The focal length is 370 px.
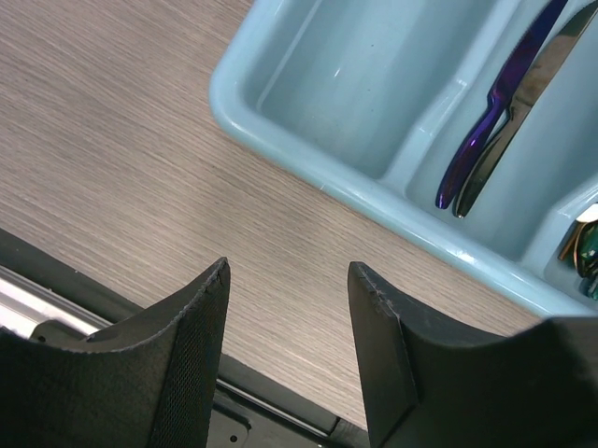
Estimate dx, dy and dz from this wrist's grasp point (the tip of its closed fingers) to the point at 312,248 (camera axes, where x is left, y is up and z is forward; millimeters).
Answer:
(-14, -1, 164)

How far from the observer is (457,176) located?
0.307m

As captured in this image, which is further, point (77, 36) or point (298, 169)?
point (77, 36)

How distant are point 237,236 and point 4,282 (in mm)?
200

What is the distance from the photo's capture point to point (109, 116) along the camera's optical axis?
304 mm

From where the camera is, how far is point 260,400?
32.4 centimetres

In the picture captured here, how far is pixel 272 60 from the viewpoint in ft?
0.773

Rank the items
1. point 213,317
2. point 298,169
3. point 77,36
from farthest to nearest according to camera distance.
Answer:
point 77,36 → point 298,169 → point 213,317

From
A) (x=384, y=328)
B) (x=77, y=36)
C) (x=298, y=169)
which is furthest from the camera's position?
(x=77, y=36)

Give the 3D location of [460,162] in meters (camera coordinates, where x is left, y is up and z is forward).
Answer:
(-0.134, 0.053, 0.306)

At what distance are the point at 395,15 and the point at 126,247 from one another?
11.73 inches

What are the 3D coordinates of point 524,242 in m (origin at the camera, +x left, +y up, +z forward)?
(-0.170, -0.012, 0.276)

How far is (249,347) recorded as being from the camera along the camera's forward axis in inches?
12.42

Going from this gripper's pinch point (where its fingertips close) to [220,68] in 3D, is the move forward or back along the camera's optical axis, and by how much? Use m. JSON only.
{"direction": "forward", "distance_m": 0.067}

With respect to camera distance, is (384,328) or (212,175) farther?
(212,175)

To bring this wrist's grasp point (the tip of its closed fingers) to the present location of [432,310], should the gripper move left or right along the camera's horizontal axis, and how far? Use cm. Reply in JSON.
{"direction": "right", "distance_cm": 3.8}

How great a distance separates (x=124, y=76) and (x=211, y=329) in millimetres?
271

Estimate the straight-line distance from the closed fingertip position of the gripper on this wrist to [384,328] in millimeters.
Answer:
62

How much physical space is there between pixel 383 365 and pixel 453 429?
0.033m

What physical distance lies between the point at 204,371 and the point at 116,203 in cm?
24.4

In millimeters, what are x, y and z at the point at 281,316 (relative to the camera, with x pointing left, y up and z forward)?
(16, -78, 315)

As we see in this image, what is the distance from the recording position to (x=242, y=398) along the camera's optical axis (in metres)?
0.322

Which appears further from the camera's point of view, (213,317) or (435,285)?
(435,285)

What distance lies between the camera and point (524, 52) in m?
0.304

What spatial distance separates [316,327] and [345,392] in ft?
0.210

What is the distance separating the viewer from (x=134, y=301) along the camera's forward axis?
0.311 metres

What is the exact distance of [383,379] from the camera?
95mm
